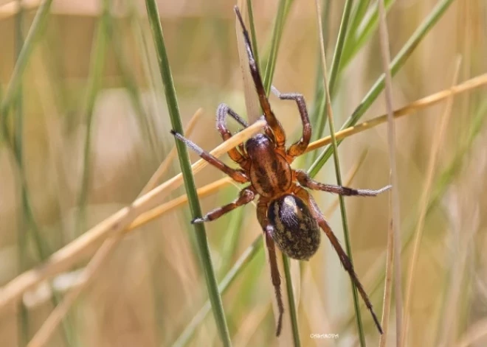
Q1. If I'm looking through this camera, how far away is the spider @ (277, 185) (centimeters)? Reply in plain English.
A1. Along the camera's viewing axis, the spider @ (277, 185) is 7.3 centimeters out.

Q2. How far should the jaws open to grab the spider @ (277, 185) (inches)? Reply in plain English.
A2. The spider @ (277, 185) is roughly 0.8 inches across.

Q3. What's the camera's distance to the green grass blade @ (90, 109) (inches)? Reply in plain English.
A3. The distance from the camera to the green grass blade @ (90, 109) is 2.6 inches.

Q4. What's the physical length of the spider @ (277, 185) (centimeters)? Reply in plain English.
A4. Tip to tip, the spider @ (277, 185) measures about 3.8 centimeters.

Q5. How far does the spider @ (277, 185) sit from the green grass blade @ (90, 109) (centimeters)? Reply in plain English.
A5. The 3D distance between the green grass blade @ (90, 109) and the spider @ (277, 185) comes to 2.1 centimeters.

